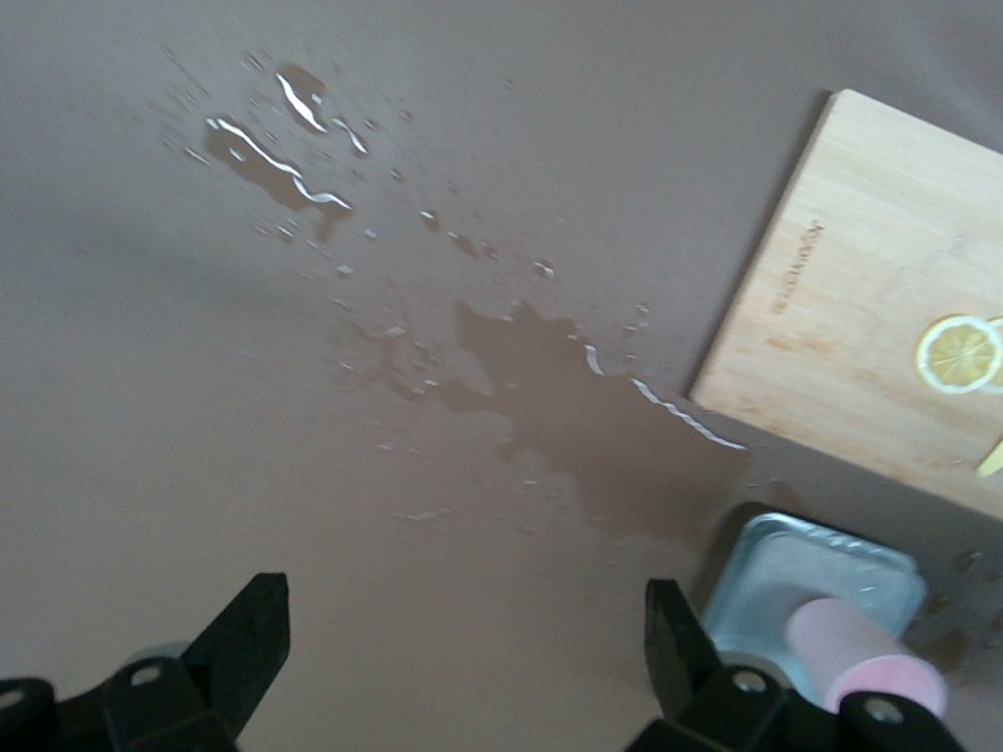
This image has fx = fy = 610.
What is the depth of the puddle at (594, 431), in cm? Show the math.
True size: about 26.3 cm
Edges: (456, 328), (711, 519)
Apparent size = sqrt((711 - 456)^2 + (519 - 328)^2) = 319 px
Depth = focal length * true size / apparent size = 610 * 26.3 / 319 = 50.3 cm
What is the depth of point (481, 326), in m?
0.467
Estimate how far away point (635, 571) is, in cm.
51.5
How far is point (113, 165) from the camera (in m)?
0.440
